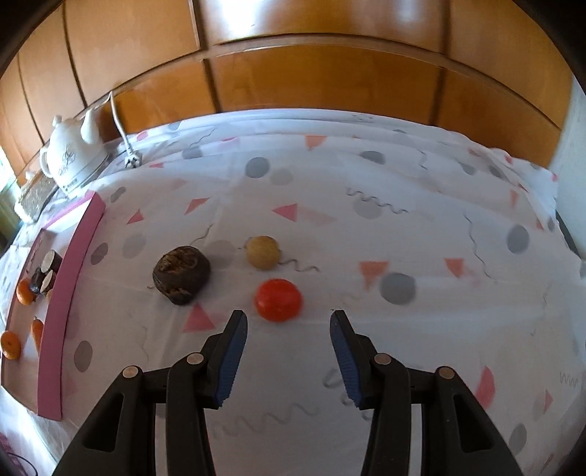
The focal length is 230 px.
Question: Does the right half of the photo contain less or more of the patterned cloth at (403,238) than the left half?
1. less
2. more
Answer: 2

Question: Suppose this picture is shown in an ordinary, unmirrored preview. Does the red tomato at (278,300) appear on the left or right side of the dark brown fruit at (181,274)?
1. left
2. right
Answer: 2

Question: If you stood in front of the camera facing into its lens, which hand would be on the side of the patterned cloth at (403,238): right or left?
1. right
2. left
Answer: 2

